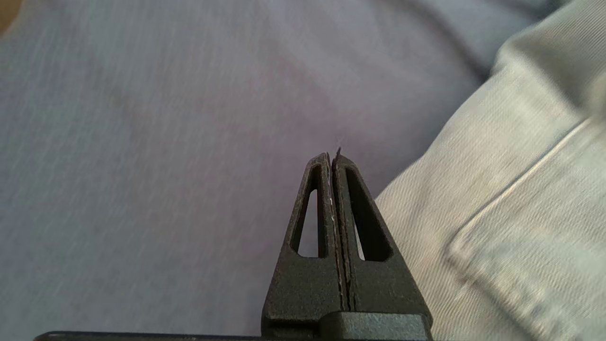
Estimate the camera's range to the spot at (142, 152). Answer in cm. 15.3
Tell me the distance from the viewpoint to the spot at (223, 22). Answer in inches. 6.8
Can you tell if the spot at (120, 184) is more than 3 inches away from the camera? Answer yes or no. Yes
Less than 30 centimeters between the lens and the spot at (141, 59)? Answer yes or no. Yes
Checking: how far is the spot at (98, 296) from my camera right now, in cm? 13.6
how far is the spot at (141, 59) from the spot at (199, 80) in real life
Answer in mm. 35
